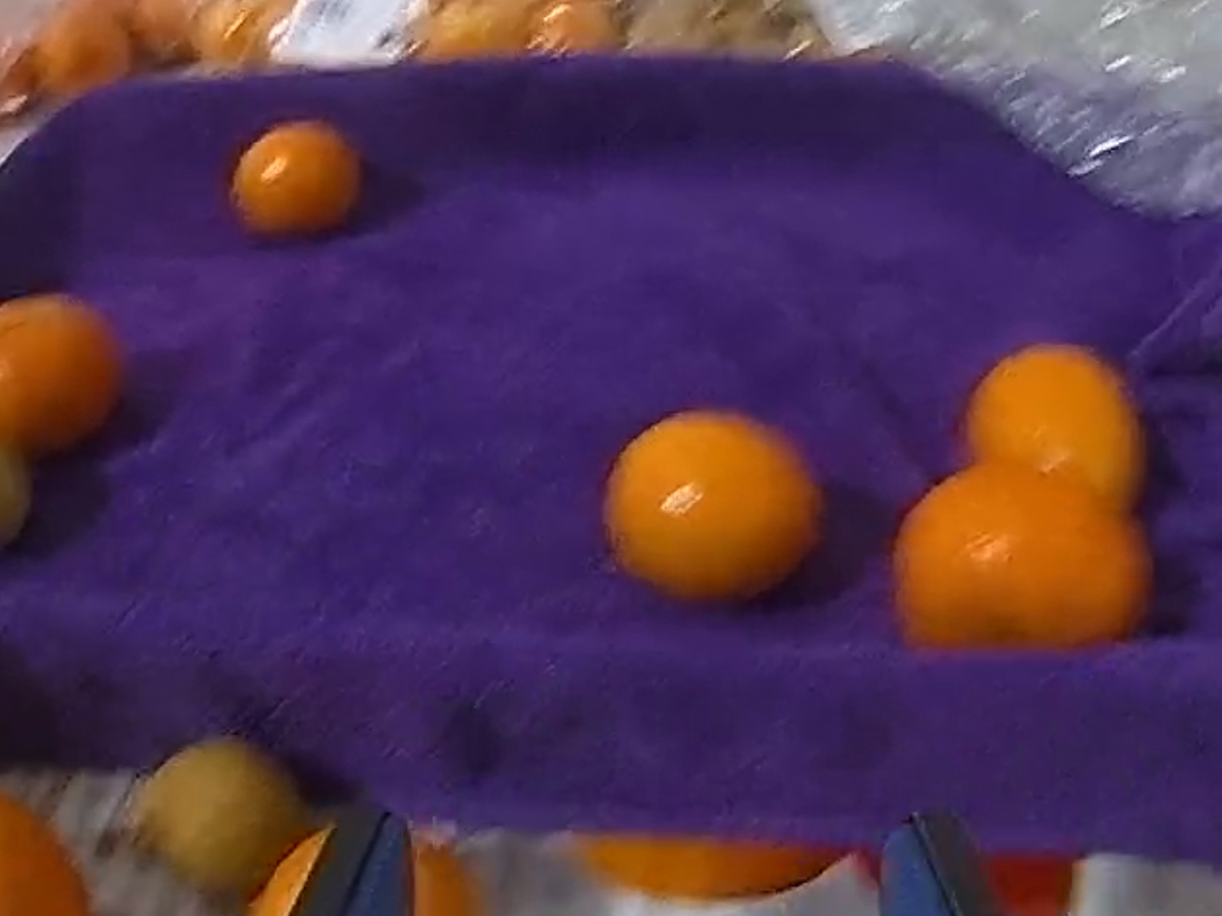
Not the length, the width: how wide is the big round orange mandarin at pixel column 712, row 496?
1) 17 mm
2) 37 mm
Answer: 2)
